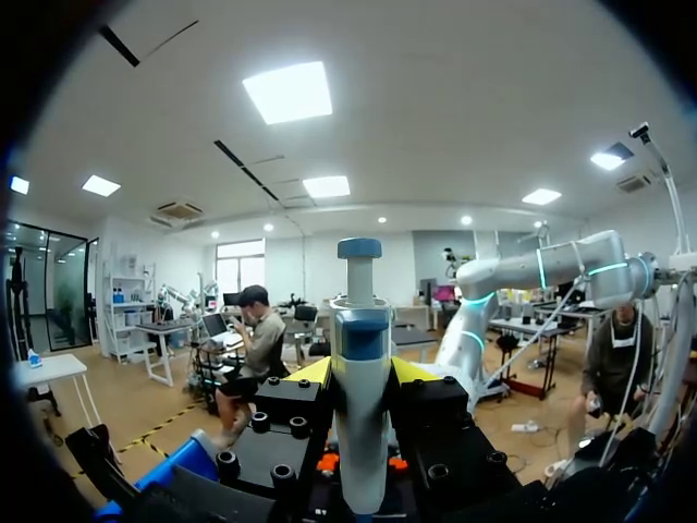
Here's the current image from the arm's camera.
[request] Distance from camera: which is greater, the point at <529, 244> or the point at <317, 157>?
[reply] point at <529, 244>
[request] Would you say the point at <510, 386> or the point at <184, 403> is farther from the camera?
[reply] point at <510, 386>
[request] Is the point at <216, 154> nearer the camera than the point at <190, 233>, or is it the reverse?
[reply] point at <216, 154>
